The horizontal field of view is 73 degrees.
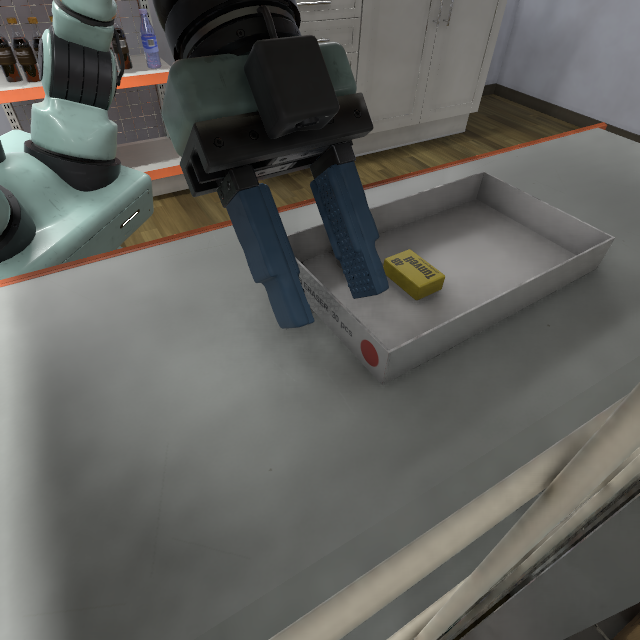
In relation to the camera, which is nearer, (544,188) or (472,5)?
(544,188)

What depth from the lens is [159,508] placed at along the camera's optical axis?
7.09 inches

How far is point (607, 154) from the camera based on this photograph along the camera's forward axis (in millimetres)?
461

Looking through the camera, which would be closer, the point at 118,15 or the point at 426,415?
the point at 426,415

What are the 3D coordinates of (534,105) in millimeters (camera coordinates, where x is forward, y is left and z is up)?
(3368, -1672, 1672)

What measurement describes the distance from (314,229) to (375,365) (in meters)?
0.112

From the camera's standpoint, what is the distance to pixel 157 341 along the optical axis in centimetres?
24.8

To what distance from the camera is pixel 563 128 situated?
3.108 metres

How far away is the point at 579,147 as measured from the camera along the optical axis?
472 mm

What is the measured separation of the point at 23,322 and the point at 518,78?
4088 mm

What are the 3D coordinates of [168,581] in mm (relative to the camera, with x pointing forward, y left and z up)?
(161, 56, -97)

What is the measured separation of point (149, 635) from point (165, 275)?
8.02 inches

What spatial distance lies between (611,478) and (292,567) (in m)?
0.116

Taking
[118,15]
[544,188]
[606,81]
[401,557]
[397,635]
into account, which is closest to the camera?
[401,557]

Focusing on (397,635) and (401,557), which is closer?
(401,557)

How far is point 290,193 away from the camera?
229.4 centimetres

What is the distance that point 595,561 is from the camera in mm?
248

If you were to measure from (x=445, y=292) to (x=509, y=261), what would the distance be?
65 mm

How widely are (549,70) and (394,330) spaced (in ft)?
12.611

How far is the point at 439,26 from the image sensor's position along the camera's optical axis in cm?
232.5

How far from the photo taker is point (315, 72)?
0.638 feet

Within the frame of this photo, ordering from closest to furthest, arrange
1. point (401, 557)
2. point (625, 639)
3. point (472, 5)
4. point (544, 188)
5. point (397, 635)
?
point (401, 557) < point (397, 635) < point (544, 188) < point (625, 639) < point (472, 5)

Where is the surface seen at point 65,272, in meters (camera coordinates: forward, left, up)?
(0.290, 0.171, 0.032)
